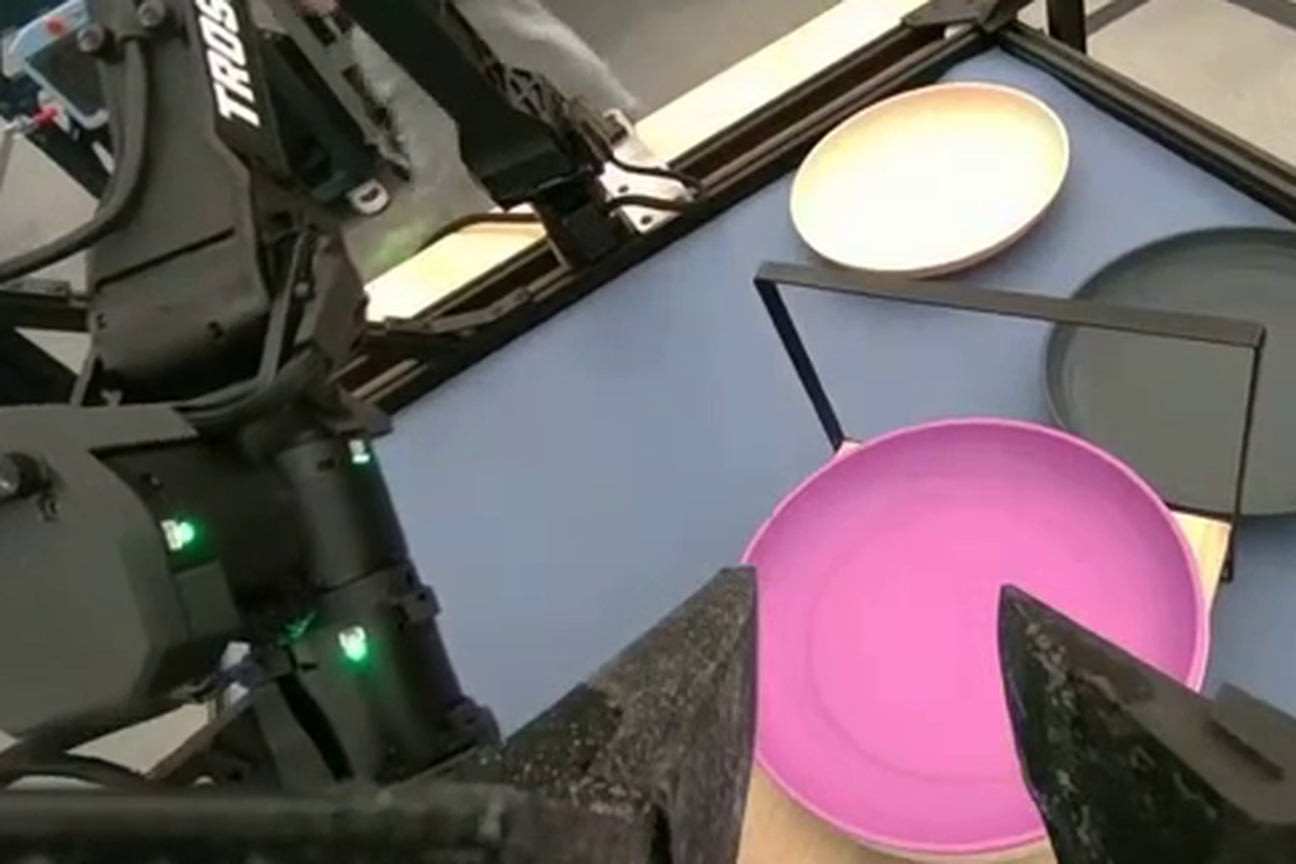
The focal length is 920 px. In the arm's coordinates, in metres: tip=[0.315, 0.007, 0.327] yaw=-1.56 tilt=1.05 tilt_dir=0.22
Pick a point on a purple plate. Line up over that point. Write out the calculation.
Purple plate: pixel (973, 609)
Where the gripper would land: below the picture
Gap right in the picture ≈ -0.017 m
Gap up in the picture ≈ 0.130 m
Picture right, in the arm's axes = (cos(yaw), sin(yaw)) = (cos(-1.56), sin(-1.56)) = (0.011, -1.000)
Picture up, in the arm's axes = (-sin(yaw), cos(yaw)) = (1.000, 0.011)
Move = gap right × picture right + gap up × picture up = -0.017 × (0.011, -1.000) + 0.130 × (1.000, 0.011) = (0.130, 0.018) m
Goal = tip + move = (0.315, 0.007) + (0.130, 0.018) = (0.445, 0.025) m
Distance to move = √(0.130² + 0.018²) = 0.131 m
Already lined up (within 0.02 m)? 0.131 ≥ 0.02, so no
